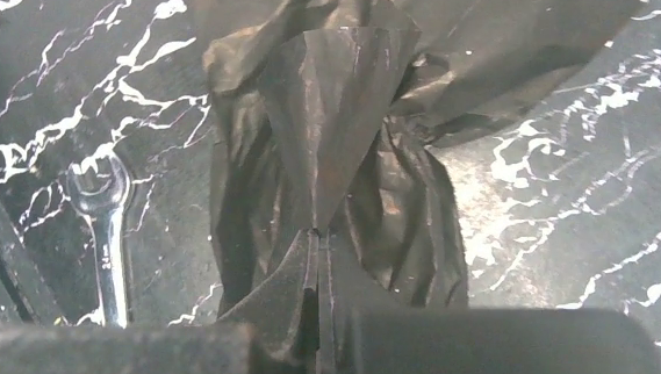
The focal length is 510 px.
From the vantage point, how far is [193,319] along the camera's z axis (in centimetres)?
35.0

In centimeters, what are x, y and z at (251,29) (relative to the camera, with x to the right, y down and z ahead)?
(-4.2, -8.4, 26.6)

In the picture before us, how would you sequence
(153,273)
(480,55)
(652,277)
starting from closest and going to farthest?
1. (480,55)
2. (652,277)
3. (153,273)

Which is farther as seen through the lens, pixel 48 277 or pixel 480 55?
pixel 48 277

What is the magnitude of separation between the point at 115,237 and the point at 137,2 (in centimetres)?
16.8

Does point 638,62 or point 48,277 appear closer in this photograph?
point 638,62

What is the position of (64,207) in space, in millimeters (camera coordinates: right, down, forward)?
(-192, 15, 361)

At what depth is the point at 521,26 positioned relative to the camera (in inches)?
9.73

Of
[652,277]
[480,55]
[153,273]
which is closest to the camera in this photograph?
[480,55]

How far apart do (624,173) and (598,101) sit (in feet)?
0.157

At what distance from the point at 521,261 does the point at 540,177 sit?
0.056 m

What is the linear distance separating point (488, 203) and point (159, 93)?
23.6cm

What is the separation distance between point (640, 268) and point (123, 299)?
1.122 ft

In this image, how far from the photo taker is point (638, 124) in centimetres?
31.3

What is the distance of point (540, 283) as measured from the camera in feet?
1.054

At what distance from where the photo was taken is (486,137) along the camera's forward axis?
1.065ft

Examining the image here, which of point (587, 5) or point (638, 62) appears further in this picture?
point (638, 62)

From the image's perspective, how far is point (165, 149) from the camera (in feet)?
1.154

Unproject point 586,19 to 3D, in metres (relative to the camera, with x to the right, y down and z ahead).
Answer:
(0.131, -0.086, 0.255)

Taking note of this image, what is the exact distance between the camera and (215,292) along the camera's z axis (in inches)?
13.67

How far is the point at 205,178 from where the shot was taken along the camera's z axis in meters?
0.348

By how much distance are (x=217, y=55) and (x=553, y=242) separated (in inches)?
9.20

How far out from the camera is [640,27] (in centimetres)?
31.3
